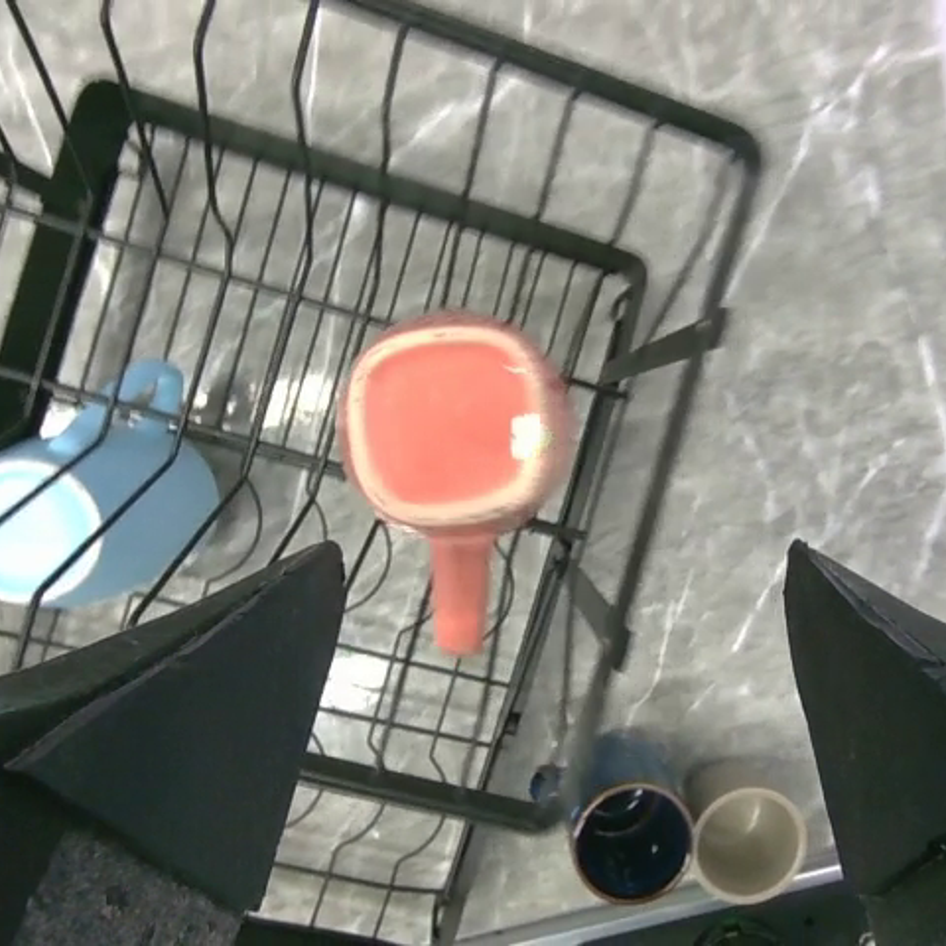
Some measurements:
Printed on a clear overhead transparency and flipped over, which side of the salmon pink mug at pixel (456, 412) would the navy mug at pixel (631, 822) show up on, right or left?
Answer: left
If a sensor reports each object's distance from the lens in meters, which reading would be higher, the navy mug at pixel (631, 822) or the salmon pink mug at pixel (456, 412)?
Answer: the navy mug
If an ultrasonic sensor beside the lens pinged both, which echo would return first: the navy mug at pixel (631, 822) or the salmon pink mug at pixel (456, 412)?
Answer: the salmon pink mug
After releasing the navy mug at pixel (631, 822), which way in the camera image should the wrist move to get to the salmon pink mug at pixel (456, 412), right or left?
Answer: left
